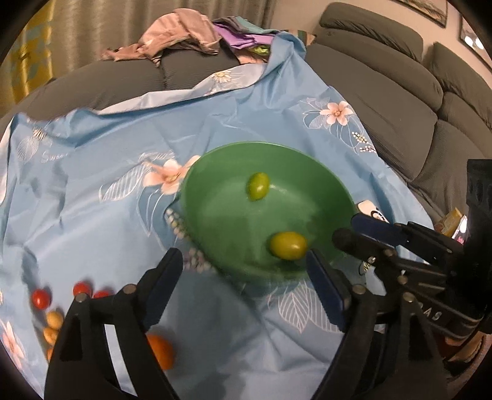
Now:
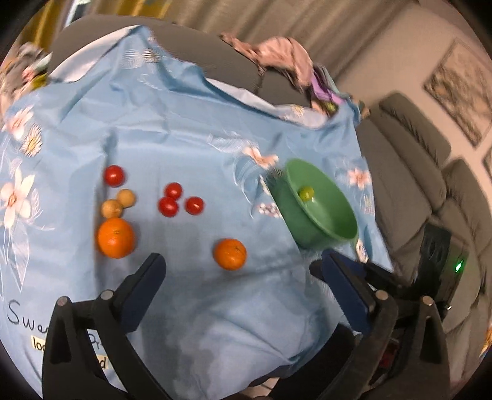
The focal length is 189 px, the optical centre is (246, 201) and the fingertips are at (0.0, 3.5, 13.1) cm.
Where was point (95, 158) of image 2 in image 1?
[23, 292]
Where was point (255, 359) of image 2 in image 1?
out of view
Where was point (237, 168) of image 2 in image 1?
[142, 213]
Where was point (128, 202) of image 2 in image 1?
[57, 324]
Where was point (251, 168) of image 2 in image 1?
[154, 205]
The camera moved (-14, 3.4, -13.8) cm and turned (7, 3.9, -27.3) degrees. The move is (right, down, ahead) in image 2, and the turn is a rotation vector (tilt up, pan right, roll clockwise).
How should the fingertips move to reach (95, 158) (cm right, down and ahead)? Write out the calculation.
Match in image 1: (23, 292)
Lens distortion: too large to triangulate
Depth by eye ≈ 19.4 cm
Right of the camera ≈ -21.0 cm
Down from the camera ≈ -5.9 cm
Offset = (right, down, depth) - fingertips = (-21.0, -5.9, 19.4) - (0.0, 3.5, 13.1) = (-21.0, -9.4, 6.3) cm
Between the fingers? no
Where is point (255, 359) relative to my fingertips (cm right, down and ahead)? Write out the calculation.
Match in image 1: out of view, so can't triangulate
Depth by eye ≈ 16.9 cm
Right of the camera ≈ 1.0 cm
Down from the camera ≈ 19.2 cm
Offset = (right, down, depth) - fingertips = (1.0, 19.2, 16.9) - (0.0, 3.5, 13.1) = (1.0, 15.7, 3.8) cm
Between the fingers? no
